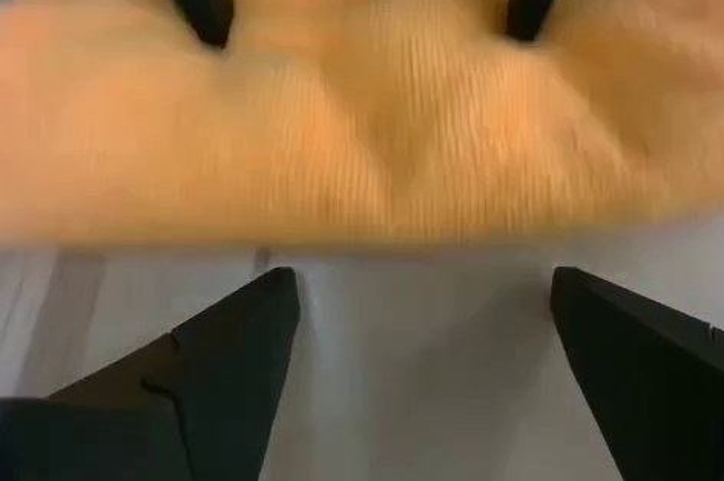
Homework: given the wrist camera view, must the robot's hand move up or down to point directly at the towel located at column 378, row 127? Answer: up
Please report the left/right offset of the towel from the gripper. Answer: left by 1.3 cm
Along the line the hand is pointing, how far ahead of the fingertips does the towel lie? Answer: 0.7 cm
